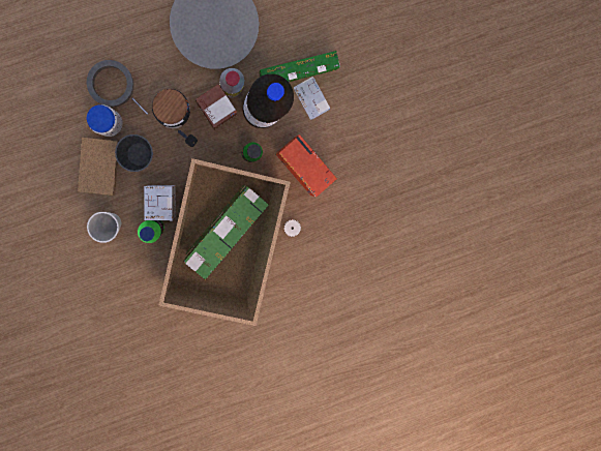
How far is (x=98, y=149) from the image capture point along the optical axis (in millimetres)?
1307

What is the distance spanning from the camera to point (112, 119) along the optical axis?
4.029 ft

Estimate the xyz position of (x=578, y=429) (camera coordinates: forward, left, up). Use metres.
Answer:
(1.574, -0.717, -0.528)

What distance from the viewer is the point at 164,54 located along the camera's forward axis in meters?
1.34

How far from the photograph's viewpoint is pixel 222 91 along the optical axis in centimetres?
129.2

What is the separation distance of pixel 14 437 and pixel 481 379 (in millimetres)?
1146

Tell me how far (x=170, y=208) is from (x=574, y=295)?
1.03 meters

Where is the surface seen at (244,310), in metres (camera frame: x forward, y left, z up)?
(1.277, 0.121, -0.185)

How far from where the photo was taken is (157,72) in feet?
4.39

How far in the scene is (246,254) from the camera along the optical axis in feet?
4.60

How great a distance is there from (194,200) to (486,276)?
743mm

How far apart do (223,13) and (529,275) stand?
97.6 cm

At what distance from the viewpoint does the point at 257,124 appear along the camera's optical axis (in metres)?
1.31

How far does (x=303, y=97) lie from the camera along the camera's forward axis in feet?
4.57

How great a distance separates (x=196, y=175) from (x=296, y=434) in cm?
68.2

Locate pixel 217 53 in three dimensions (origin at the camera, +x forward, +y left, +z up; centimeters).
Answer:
(134.8, 19.0, 39.4)

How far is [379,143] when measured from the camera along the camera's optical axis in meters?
1.43
